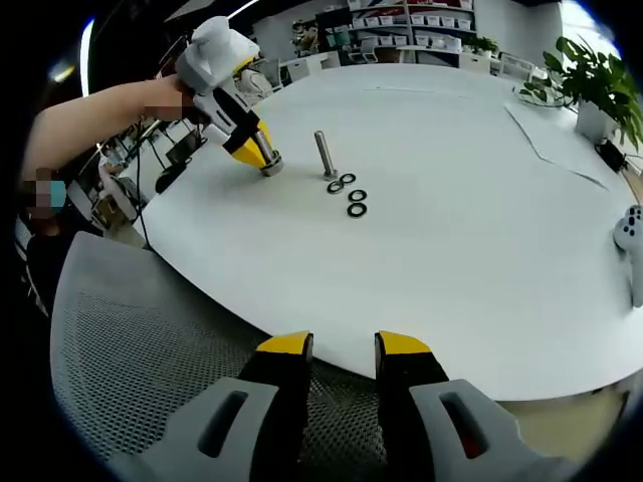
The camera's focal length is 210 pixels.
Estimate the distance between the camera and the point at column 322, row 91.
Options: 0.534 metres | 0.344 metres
0.534 metres
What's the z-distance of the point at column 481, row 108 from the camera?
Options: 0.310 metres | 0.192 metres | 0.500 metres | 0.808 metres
0.310 metres
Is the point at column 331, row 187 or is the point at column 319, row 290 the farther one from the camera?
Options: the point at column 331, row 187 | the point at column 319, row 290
the point at column 331, row 187
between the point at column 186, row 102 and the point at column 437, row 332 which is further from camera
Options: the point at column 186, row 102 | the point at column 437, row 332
the point at column 186, row 102
